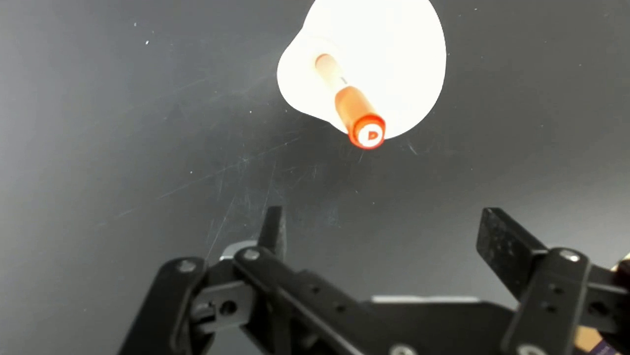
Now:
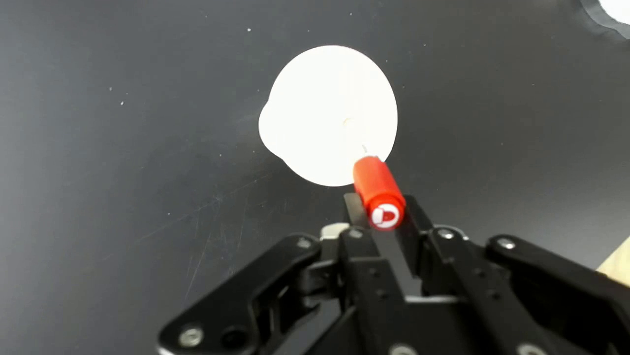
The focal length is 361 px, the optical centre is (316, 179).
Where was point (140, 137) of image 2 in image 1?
[164, 84]
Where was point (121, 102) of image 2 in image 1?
[145, 43]
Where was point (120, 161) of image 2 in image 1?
[142, 110]
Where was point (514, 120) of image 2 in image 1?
[557, 101]
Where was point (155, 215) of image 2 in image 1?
[177, 173]
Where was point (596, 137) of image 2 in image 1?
out of view
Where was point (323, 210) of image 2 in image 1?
[353, 183]
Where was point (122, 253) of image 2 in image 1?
[139, 211]
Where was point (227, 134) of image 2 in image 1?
[259, 89]
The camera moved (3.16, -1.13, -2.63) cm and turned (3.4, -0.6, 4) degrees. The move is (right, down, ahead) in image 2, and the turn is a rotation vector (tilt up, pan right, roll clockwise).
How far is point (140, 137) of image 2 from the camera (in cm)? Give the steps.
Match in image 1: (164, 84)
Lens distortion: small
Corrected for the turn = (164, 84) rotated by (-3.4, 0.6, -4) degrees = (165, 117)
Disparity in x = 165 - 140 = 25 px
Pixels from centre = 165 - 316 = -151 px
Depth = (focal length * move right - pixels from centre * move ahead) / disparity = (361 * 3.16 - (-151) * (-2.63)) / 25 = (1140.76 - 397.13) / 25 = 743.63 / 25 = 29.7 cm
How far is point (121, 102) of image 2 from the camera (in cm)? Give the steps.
Match in image 1: (145, 43)
Lens distortion: small
Corrected for the turn = (145, 43) rotated by (-3.4, 0.6, -4) degrees = (145, 79)
Disparity in x = 145 - 121 = 24 px
Pixels from centre = 145 - 316 = -171 px
Depth = (focal length * move right - pixels from centre * move ahead) / disparity = (361 * 3.16 - (-171) * (-2.63)) / 24 = (1140.76 - 449.73) / 24 = 691.03 / 24 = 28.8 cm
